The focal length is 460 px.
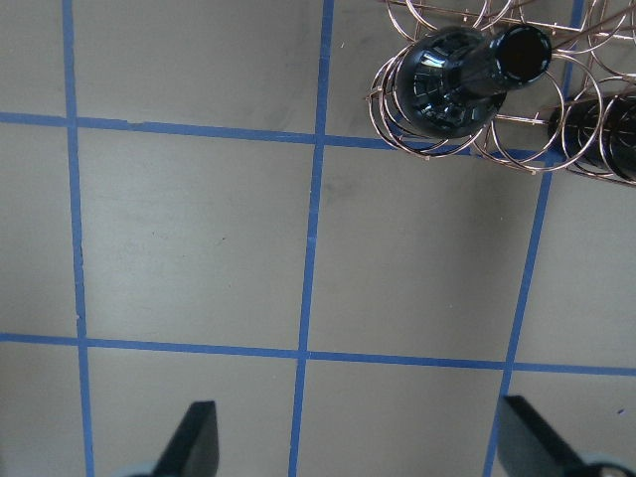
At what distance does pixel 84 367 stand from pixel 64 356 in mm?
26

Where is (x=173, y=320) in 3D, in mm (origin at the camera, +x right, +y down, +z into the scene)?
(-166, 94, 506)

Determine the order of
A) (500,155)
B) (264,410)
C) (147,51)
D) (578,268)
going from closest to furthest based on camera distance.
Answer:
(147,51), (500,155), (578,268), (264,410)

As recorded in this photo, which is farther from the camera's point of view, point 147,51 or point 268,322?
point 268,322

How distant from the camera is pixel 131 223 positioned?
478mm

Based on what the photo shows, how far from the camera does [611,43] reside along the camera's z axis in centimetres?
44.5

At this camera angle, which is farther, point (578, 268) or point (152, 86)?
point (578, 268)

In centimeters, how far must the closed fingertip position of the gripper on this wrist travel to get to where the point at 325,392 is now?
39.2

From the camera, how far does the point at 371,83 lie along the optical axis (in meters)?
0.449

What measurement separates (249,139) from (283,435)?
13.60 inches

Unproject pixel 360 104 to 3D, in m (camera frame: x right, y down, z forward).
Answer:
(0.036, -0.129, 0.454)

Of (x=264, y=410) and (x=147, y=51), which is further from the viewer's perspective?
(x=264, y=410)

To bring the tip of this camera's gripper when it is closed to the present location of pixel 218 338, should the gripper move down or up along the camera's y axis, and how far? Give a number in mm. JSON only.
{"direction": "down", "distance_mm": 55}

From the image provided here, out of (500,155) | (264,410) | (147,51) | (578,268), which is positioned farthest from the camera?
(264,410)

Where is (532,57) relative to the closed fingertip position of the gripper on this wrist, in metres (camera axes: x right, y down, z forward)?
(0.083, -0.140, 0.046)

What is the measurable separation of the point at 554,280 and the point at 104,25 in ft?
1.730

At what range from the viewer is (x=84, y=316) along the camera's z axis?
1.649 ft

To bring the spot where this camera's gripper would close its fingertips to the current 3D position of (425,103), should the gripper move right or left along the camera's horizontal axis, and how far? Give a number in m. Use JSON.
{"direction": "right", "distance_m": 0.054}

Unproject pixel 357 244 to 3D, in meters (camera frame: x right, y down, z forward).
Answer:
(0.036, 0.010, 0.489)

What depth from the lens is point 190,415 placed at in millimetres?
132

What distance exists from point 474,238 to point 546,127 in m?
0.132

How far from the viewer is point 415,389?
53.4cm

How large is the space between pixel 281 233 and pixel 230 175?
0.079 meters

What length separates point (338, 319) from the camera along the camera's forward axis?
510 millimetres

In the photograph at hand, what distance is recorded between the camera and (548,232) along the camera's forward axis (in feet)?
1.611

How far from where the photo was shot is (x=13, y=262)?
1.593ft

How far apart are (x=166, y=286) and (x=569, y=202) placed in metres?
0.439
